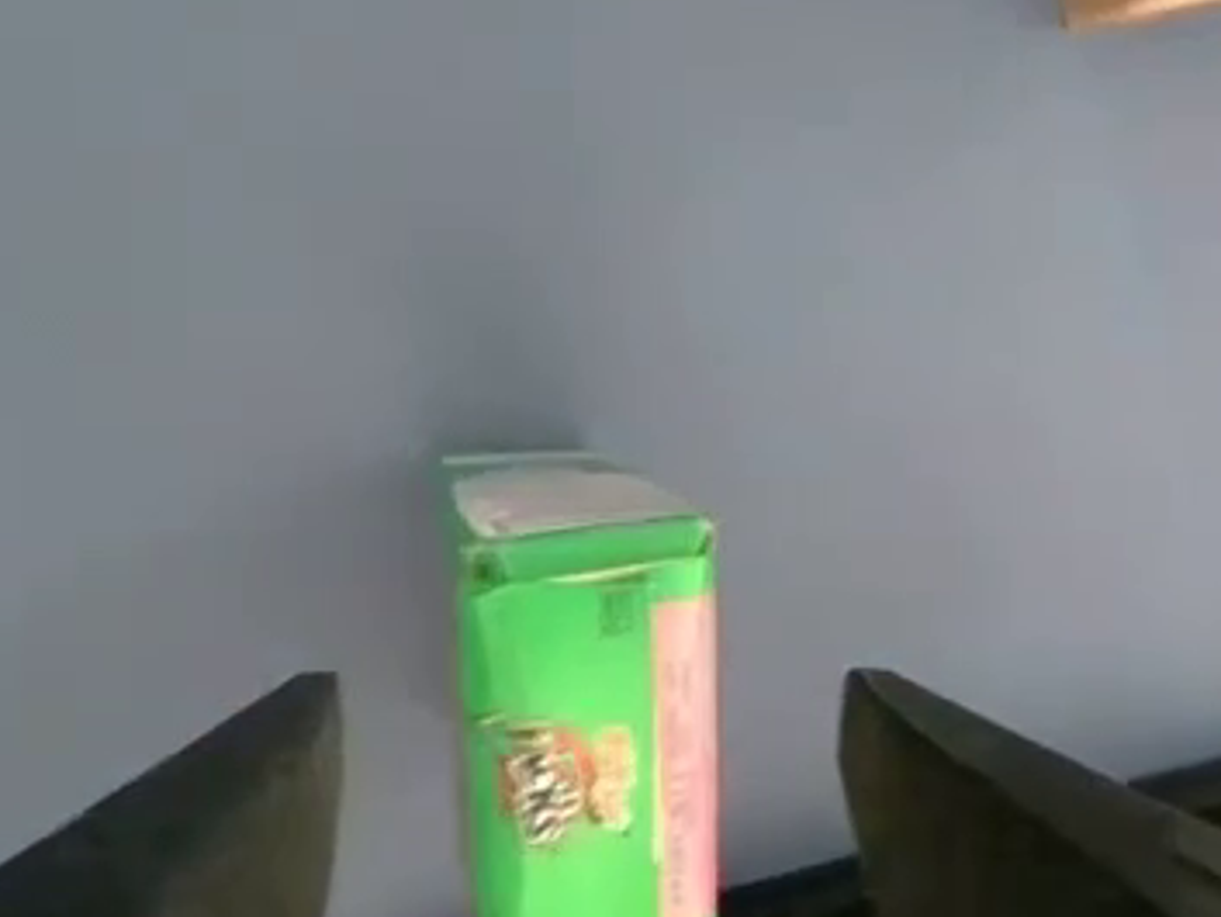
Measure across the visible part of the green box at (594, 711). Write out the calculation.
Physical size ≈ 4.0 cm
Edge pixels: (466, 719), (715, 704)
Size in pixels = sqrt((715 - 466)^2 + (719 - 704)^2) = 249 px
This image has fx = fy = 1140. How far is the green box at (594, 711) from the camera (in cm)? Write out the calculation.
Depth = focal length * physical size / size in pixels = 1140 * 4.0 / 249 = 18.3 cm
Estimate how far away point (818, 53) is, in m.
0.28
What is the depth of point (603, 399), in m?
0.29
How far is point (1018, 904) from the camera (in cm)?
7.7
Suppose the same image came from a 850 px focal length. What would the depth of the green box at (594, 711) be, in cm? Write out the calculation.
Depth = focal length * physical size / size in pixels = 850 * 4.0 / 249 = 13.7 cm
